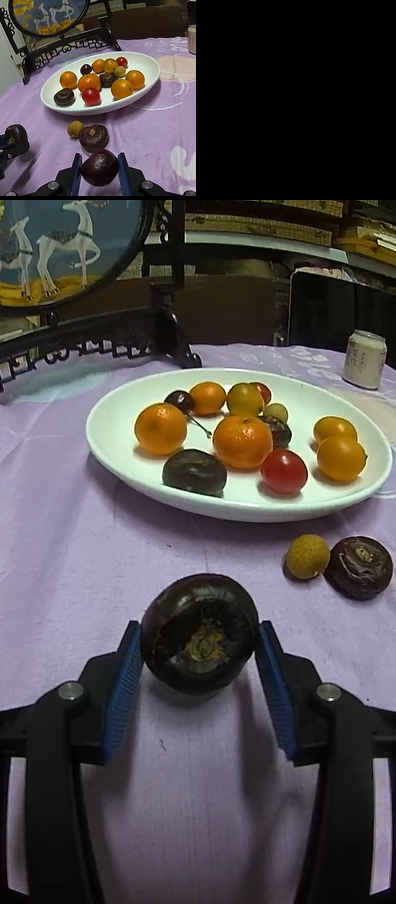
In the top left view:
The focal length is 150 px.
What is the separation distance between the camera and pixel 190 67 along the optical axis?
29.8cm

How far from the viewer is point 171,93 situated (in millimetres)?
242

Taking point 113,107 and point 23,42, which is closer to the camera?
point 113,107

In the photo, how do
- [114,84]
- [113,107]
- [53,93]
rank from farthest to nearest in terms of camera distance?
[53,93] → [114,84] → [113,107]

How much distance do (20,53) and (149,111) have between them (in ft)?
1.789

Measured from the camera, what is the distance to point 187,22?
0.852 m

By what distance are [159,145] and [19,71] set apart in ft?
5.150

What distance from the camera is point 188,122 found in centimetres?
17.7

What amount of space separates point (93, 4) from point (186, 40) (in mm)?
935

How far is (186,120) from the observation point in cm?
18.1

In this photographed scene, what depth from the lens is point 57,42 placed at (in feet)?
1.738

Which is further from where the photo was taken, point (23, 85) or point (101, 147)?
point (23, 85)

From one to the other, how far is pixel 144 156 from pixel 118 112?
94mm

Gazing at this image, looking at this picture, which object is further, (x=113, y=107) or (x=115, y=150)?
(x=113, y=107)

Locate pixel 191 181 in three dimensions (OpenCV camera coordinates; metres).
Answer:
(0.098, 0.082, 0.111)

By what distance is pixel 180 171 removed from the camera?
125 millimetres

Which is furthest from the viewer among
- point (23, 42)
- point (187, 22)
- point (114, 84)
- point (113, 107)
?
point (23, 42)

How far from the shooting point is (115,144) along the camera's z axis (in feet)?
0.602

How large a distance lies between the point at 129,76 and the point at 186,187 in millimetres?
197

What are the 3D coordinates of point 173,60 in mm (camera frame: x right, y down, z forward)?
(198, -106, 346)

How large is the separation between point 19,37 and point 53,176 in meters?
1.612

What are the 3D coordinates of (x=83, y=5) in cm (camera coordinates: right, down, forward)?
(-5.3, -34.5, 46.0)

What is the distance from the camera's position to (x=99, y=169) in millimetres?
97
